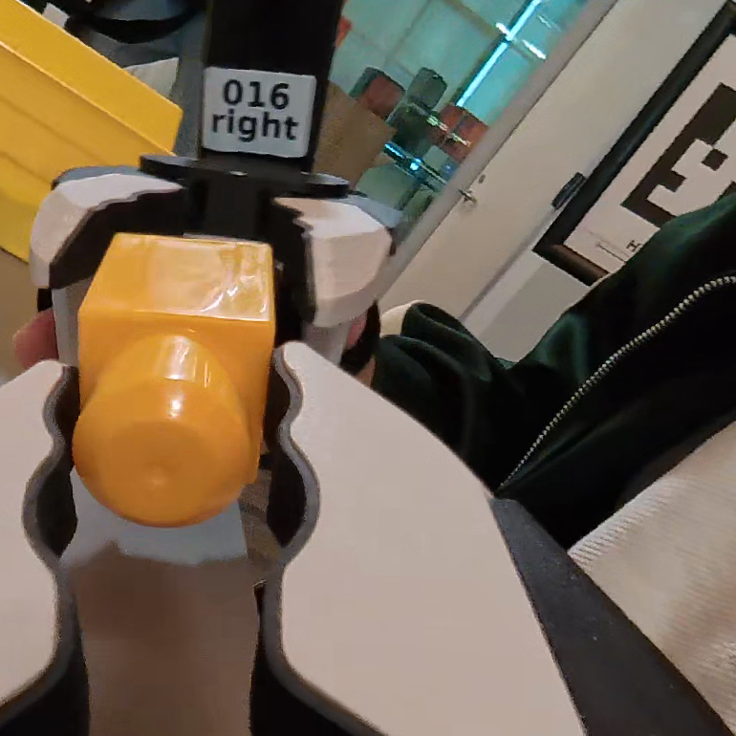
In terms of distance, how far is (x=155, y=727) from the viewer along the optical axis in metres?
0.218

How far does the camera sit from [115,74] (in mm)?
572

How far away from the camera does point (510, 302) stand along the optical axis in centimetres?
343.3

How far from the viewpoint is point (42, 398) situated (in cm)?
10.4

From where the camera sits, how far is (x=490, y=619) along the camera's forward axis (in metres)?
0.082

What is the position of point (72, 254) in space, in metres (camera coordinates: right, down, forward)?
(-0.065, -0.025, 0.159)

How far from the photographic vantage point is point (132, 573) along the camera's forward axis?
0.269 meters

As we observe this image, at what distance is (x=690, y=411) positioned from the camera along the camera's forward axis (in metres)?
0.342

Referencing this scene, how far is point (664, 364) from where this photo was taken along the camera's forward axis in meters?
0.348

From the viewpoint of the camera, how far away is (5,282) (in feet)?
1.294

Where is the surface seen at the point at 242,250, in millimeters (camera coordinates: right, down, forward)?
(-25, -21, 144)
